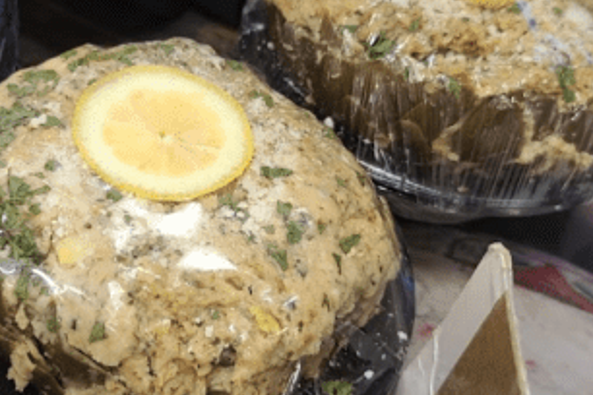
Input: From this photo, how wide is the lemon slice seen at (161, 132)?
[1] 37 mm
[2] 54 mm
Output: 2
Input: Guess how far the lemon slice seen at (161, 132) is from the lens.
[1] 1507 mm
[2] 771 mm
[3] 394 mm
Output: 3
